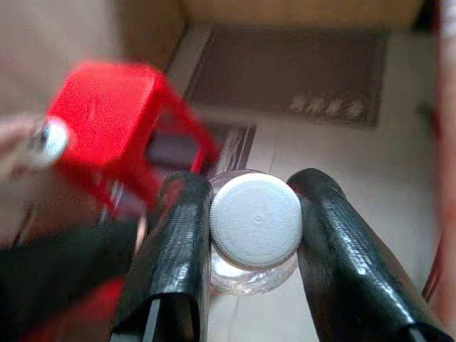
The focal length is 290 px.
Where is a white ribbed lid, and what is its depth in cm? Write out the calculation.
Pixel: (255, 209)
Opposite edges: (256, 173), (256, 268)
Apparent span = 268 − 173 = 95 px
Physical span ≈ 2.8 cm
Depth = focal length × physical span ÷ apparent span = 290 × 2.8 ÷ 95 = 8.5 cm
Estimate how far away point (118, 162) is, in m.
0.621
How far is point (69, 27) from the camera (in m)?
0.818
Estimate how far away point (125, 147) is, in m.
0.620
